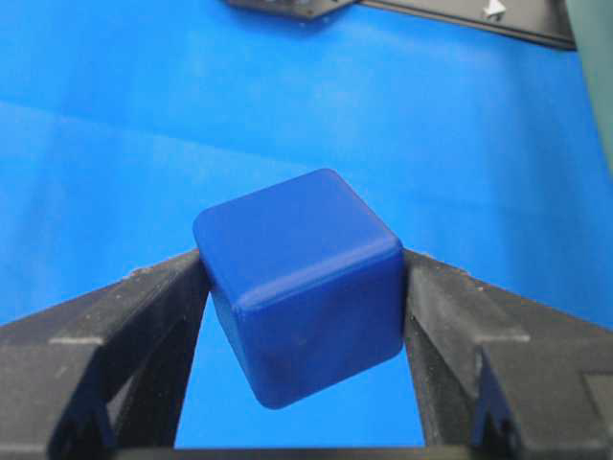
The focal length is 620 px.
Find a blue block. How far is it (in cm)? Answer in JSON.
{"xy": [302, 298], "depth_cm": 13.0}
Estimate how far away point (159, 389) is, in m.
0.124
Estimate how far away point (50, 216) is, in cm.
46.9
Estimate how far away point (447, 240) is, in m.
0.543
